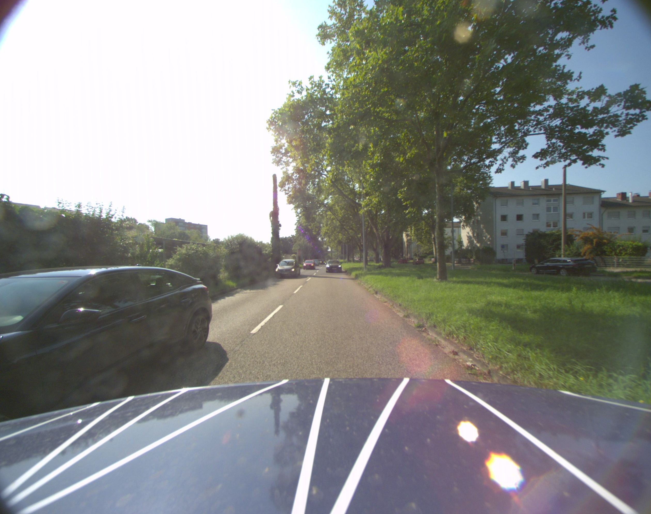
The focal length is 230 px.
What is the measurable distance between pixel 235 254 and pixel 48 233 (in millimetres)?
10932

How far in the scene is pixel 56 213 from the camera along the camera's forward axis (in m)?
6.11

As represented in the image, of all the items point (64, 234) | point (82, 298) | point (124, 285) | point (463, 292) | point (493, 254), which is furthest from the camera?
point (493, 254)

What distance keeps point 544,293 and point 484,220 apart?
48.0 metres

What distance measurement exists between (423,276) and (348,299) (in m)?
5.79

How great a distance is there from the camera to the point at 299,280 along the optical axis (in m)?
18.1

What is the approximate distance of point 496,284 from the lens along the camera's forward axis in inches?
346

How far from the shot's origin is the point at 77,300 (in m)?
2.36

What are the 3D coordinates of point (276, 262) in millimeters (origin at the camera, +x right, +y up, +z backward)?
(-5487, -625, -26717)

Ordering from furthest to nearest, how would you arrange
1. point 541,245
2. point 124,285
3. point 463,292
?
point 541,245
point 463,292
point 124,285

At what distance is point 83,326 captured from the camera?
2715 millimetres

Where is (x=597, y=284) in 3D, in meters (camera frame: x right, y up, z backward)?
(9.68, -0.99, -8.23)

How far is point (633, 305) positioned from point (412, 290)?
480 cm

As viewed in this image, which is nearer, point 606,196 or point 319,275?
point 319,275

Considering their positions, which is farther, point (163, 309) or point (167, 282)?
point (167, 282)

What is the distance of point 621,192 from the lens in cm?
4408

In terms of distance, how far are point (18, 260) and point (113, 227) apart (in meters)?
2.20

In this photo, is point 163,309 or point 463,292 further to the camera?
point 463,292

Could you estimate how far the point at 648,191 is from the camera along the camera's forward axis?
147 ft

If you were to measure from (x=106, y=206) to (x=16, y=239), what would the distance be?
101 inches

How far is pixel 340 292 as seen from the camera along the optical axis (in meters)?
10.4

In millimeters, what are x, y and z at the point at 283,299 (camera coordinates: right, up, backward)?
(-1781, -1792, -9934)

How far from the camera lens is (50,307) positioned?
7.98ft
